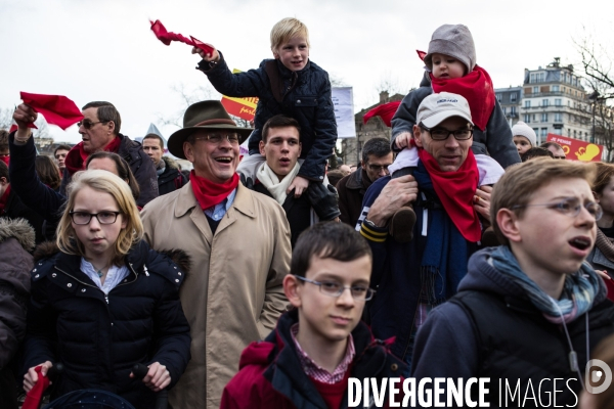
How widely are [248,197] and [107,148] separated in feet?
8.03

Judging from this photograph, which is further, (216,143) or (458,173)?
(216,143)

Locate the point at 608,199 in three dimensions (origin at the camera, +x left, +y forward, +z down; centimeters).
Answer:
(-225, 451, -3)

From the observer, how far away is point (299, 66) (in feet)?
16.3

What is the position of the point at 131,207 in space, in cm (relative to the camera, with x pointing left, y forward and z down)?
(100, 344, 1)

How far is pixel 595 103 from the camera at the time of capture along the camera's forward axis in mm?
19281

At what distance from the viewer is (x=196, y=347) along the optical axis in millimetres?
3496

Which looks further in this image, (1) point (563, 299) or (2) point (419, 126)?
(2) point (419, 126)

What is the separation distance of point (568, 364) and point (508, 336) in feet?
0.80

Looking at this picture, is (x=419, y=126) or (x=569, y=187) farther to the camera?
(x=419, y=126)

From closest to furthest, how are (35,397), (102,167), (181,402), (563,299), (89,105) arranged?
(563,299), (35,397), (181,402), (102,167), (89,105)

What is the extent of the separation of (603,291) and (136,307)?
89.0 inches

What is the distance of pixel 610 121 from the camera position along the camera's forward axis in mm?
22734

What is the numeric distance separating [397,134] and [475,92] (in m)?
0.54

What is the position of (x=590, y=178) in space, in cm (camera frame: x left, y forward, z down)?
(-118, 250, -11)

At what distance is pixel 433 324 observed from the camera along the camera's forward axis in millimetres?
2252

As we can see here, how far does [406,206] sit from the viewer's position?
10.7 ft

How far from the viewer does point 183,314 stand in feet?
11.4

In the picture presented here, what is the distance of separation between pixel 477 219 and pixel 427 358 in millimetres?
1300

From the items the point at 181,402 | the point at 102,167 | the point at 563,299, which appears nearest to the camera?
the point at 563,299

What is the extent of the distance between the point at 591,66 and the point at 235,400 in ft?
62.5

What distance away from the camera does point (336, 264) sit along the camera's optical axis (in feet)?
7.84

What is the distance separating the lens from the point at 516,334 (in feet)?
7.17
